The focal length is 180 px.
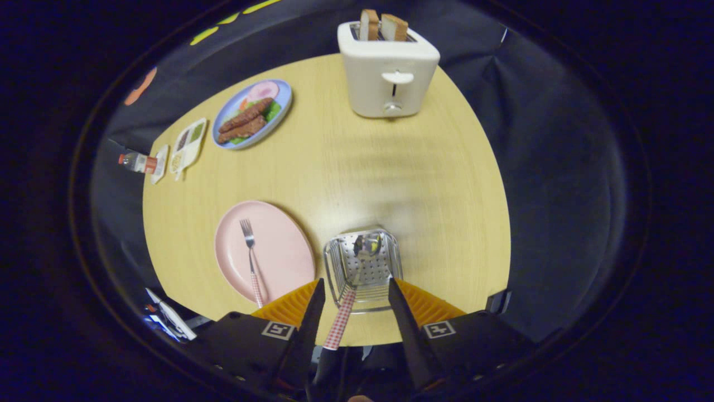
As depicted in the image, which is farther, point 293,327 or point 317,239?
point 317,239

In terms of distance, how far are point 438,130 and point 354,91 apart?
17.8 cm

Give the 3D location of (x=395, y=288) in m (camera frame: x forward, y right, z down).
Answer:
(0.126, 0.026, 0.076)

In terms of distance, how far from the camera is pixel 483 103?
49.4cm

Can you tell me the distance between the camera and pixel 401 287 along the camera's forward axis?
125 millimetres

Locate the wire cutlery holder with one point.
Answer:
[363,268]

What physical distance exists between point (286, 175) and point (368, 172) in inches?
5.51

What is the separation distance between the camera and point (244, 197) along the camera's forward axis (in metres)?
0.279

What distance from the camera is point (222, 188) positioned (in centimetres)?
28.2

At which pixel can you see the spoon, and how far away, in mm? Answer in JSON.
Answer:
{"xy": [347, 312], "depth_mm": 152}

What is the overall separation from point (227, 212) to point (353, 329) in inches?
12.82

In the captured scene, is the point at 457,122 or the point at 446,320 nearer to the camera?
the point at 446,320

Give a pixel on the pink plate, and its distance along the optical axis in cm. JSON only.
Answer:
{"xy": [284, 251], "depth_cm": 26.6}

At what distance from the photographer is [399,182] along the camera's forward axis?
0.926 ft

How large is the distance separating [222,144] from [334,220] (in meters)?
0.299

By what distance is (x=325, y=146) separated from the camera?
29.0 centimetres

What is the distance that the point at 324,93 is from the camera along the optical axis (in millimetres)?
300

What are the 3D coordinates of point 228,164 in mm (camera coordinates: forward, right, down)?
(287, -276, -95)

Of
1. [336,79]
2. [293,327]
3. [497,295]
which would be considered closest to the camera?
[293,327]

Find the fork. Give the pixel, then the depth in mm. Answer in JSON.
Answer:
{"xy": [251, 257], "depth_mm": 264}

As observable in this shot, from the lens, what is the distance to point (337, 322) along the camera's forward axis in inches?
5.55
